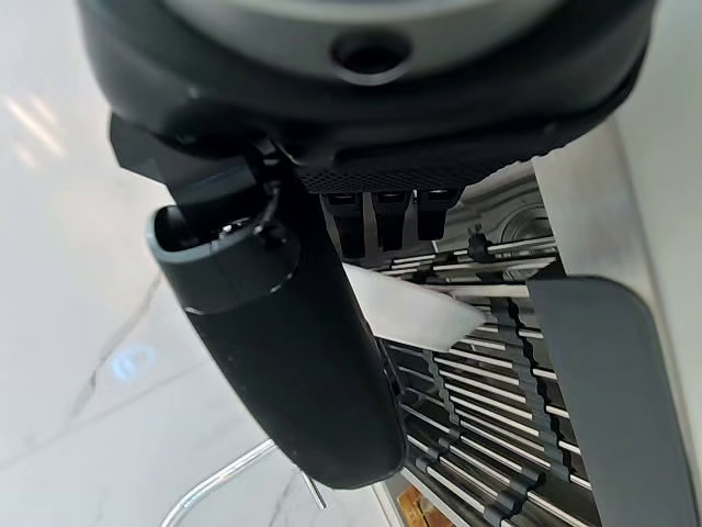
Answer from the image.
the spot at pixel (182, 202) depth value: 5.9 cm
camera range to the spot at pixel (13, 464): 40.2 cm
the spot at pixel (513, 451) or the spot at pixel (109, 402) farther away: the spot at pixel (109, 402)
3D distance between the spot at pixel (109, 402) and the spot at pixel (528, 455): 50.2 cm
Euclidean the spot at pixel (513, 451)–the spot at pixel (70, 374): 52.5 cm
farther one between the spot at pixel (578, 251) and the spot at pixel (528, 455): the spot at pixel (528, 455)
